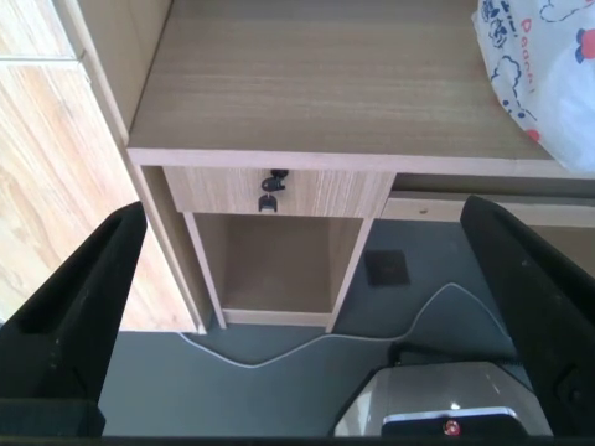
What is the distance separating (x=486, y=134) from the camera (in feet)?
1.582

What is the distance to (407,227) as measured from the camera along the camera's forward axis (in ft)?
4.031

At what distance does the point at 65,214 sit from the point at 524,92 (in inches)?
22.85

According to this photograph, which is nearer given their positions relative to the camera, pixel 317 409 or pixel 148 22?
pixel 148 22

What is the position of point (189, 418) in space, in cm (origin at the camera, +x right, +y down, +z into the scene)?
(-24.7, 44.5, 90.3)

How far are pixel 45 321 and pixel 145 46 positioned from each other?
1.621ft

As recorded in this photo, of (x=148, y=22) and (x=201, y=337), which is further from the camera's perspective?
(x=201, y=337)

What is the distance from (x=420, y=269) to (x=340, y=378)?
0.380m

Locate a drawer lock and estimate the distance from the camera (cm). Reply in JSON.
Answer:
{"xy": [270, 187], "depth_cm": 48.1}

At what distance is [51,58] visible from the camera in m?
0.348

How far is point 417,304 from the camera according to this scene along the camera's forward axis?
1.096 meters

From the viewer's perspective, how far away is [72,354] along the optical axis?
0.080 meters

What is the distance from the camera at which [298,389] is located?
0.957 m

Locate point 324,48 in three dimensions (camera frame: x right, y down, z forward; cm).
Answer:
(3.4, -23.1, 55.4)

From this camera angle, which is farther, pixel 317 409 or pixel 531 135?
pixel 317 409

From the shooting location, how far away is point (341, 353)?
3.312 feet

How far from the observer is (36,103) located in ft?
1.266

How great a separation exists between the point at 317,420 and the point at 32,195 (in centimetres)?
75.1
